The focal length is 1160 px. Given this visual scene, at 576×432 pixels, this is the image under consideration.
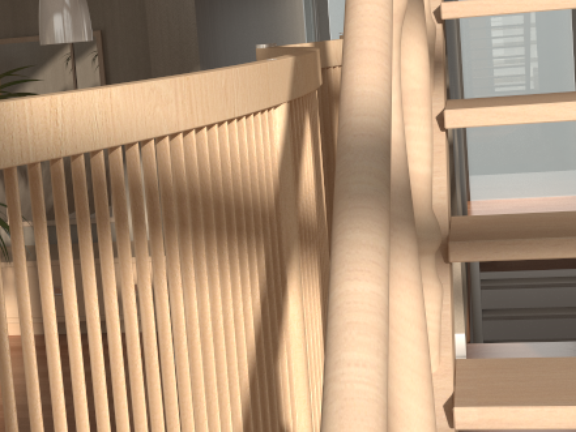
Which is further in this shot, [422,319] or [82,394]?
[422,319]

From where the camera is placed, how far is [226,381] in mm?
1156

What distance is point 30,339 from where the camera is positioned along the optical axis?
2.95 ft

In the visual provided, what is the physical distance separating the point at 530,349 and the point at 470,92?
15.4ft

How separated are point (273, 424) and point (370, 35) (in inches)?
21.0

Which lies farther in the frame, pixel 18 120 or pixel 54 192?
pixel 54 192

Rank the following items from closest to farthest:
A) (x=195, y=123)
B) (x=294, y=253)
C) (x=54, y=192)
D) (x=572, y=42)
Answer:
(x=54, y=192) → (x=195, y=123) → (x=294, y=253) → (x=572, y=42)

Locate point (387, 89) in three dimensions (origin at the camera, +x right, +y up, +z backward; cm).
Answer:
(8, 10, -88)

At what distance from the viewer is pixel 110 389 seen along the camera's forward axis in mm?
5596

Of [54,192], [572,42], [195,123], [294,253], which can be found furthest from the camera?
[572,42]

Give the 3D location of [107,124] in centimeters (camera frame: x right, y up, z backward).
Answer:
(-15, 8, -96)

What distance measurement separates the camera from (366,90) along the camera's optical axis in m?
0.87

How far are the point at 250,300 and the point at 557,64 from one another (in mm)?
9182

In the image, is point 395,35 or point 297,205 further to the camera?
point 297,205

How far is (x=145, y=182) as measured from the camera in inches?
41.1

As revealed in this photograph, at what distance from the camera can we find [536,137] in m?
10.1

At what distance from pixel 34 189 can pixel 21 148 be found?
0.04 metres

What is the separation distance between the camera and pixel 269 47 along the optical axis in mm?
2046

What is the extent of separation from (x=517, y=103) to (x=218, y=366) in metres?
0.88

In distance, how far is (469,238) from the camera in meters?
1.68

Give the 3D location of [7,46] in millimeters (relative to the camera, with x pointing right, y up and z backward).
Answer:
(-1709, 1033, -6921)

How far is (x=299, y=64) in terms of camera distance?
141 cm

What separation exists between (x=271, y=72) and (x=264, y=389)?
346 millimetres
